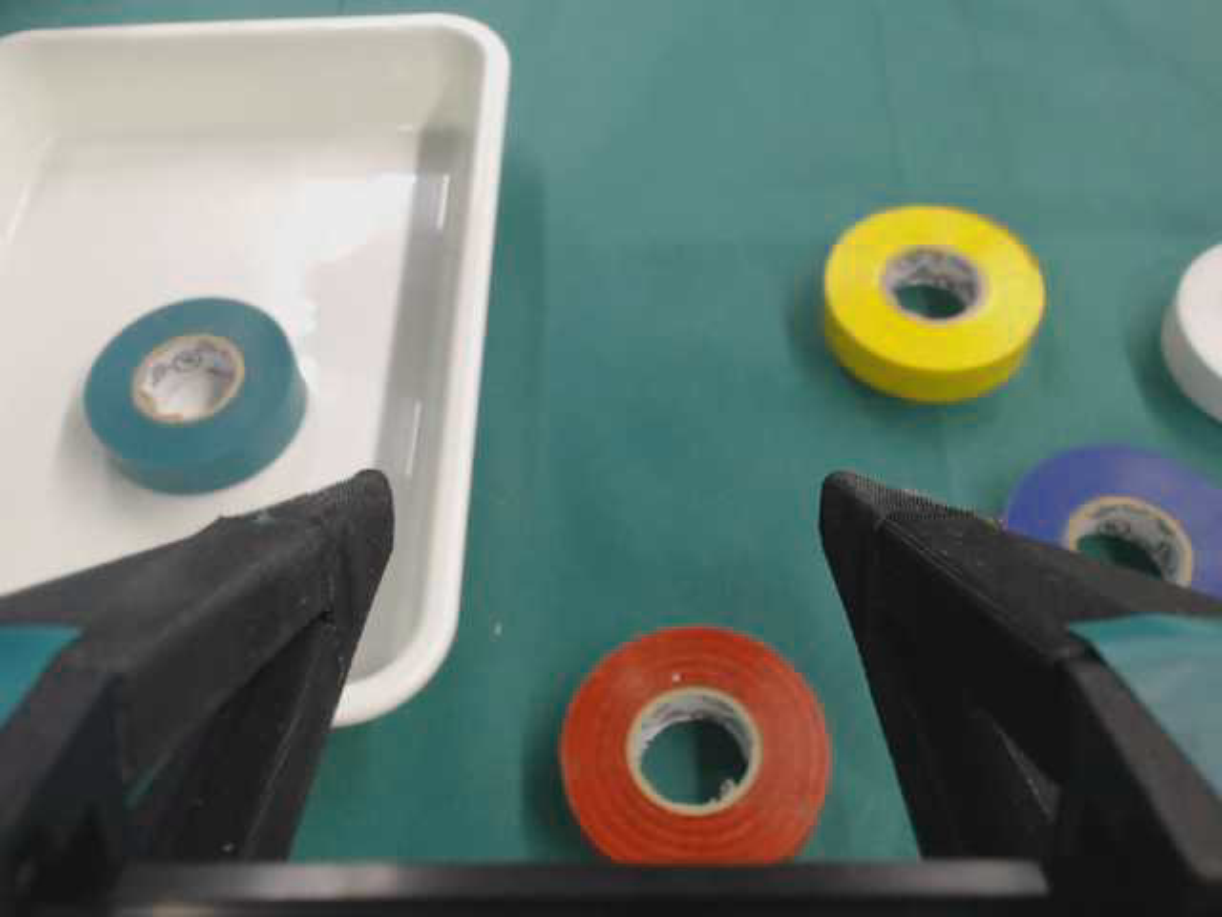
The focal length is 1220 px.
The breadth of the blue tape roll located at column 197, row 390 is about 7 centimeters.
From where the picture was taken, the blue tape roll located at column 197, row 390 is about 43 centimeters away.
